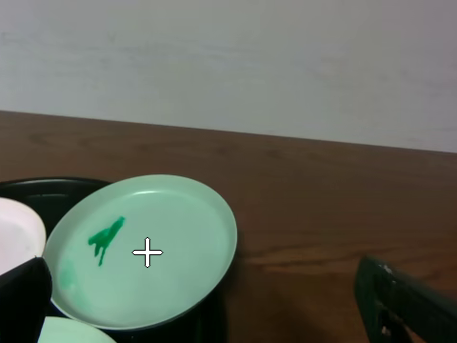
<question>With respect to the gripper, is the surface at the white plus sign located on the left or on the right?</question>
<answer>left</answer>
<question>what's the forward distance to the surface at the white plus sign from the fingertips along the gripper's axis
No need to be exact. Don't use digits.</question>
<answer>seventeen centimetres</answer>
